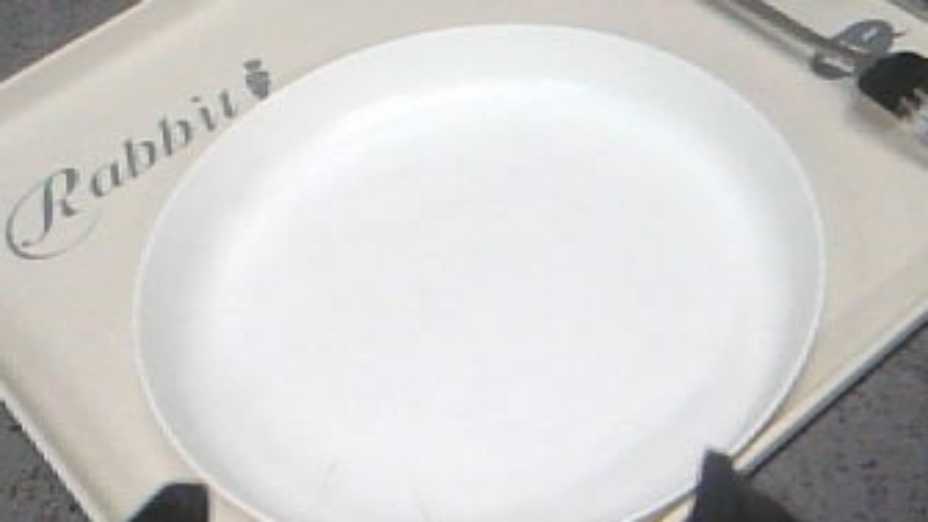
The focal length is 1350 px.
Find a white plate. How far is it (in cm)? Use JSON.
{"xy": [468, 291], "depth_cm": 37.5}
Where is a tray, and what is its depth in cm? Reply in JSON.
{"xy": [17, 205], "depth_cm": 42.4}
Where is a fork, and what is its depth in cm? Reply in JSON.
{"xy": [910, 84], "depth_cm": 38.4}
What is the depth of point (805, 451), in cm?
33.4
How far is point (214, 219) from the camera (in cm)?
39.4
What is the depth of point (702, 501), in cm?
11.9
